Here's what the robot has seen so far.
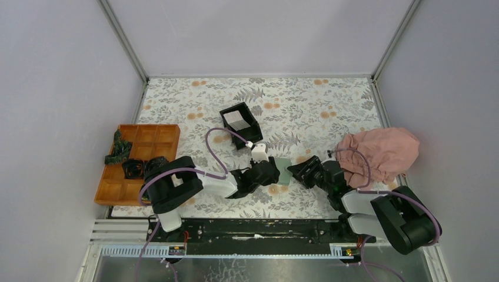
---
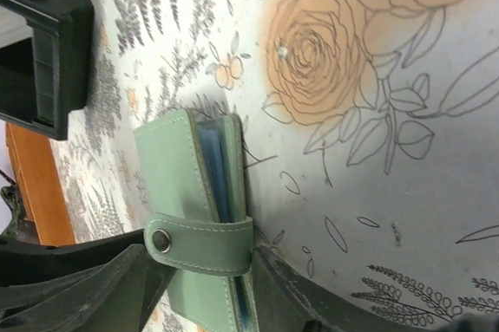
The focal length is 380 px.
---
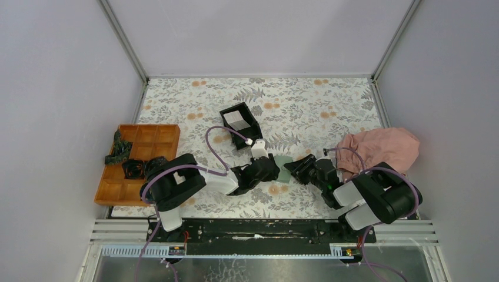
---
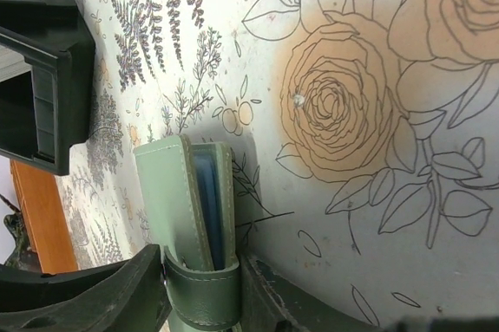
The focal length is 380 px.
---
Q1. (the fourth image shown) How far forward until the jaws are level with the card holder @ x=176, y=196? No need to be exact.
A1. 17 mm

